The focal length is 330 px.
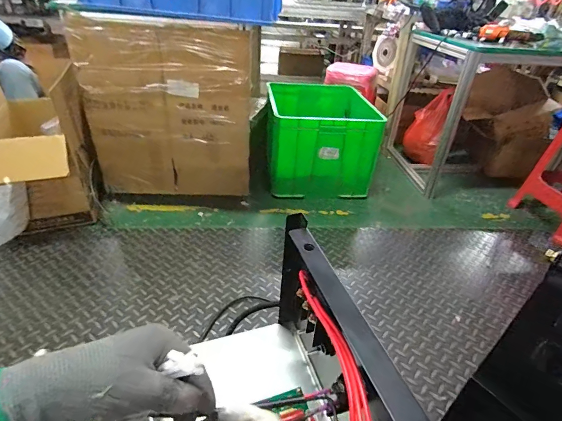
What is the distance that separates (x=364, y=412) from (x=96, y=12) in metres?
1.263

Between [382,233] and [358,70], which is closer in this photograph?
[382,233]

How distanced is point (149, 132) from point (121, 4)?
0.464 metres

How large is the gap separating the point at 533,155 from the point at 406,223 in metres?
0.855

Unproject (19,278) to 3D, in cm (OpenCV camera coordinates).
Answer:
(-85.1, 21.9, 109.4)

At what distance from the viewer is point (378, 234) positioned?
54.73 inches

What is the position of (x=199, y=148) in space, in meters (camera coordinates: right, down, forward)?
(-0.328, -0.251, 1.341)

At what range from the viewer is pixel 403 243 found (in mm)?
1352

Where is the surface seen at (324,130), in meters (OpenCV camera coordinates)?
(0.185, -0.340, 1.398)

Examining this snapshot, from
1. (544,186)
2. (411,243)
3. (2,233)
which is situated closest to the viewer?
(2,233)

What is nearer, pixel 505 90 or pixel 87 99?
pixel 87 99

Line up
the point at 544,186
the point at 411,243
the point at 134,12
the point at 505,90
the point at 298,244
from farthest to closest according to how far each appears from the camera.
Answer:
the point at 505,90
the point at 544,186
the point at 411,243
the point at 134,12
the point at 298,244

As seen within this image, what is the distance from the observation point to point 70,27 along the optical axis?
41.41 inches

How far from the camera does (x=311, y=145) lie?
1.422m

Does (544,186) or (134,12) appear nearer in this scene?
(134,12)

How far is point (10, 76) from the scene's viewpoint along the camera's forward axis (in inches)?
58.90

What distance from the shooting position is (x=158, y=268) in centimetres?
115.4

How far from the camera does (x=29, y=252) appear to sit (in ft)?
3.903

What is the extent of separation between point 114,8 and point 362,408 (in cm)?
119.2

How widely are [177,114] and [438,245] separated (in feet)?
3.844

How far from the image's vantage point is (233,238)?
130.7 cm

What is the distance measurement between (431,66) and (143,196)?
6.226 ft

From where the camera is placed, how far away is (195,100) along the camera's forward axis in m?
1.237
